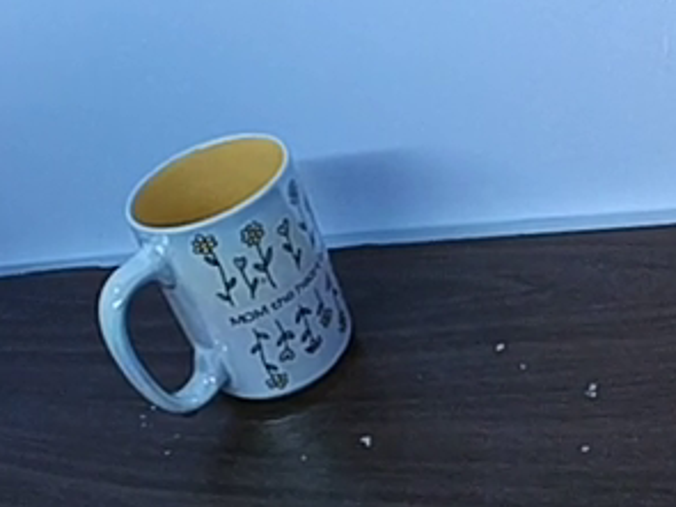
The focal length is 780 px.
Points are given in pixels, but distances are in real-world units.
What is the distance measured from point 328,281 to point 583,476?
162mm

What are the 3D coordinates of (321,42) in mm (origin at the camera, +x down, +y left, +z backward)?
(-128, 9, -463)

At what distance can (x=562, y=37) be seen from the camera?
1.378ft

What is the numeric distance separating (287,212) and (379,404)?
0.109m

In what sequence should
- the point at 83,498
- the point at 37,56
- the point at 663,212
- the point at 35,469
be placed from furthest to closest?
the point at 37,56 > the point at 663,212 > the point at 35,469 > the point at 83,498

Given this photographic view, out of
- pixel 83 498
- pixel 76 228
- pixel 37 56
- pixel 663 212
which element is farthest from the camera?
pixel 76 228

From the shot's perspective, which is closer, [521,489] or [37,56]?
[521,489]

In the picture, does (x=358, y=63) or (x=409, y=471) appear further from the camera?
(x=358, y=63)

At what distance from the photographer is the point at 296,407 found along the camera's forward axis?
15.91 inches

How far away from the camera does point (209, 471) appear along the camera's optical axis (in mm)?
384

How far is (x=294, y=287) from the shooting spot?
1.241 feet

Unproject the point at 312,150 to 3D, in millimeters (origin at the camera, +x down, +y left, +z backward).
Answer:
(-68, 16, -510)

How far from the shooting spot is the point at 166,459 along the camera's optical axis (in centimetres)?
39.8

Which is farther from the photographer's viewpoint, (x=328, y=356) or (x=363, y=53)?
(x=363, y=53)

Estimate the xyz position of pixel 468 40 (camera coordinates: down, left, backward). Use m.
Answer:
(-0.124, -0.076, -0.436)

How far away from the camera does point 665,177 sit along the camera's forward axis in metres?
0.452

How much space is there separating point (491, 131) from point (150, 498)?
0.952 feet

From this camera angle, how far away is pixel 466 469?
0.342 metres

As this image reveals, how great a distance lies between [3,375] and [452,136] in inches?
13.59

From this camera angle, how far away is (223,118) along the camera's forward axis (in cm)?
51.3

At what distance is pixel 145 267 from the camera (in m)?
0.353

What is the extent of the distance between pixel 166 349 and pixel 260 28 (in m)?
0.208

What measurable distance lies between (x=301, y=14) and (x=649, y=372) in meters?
0.284
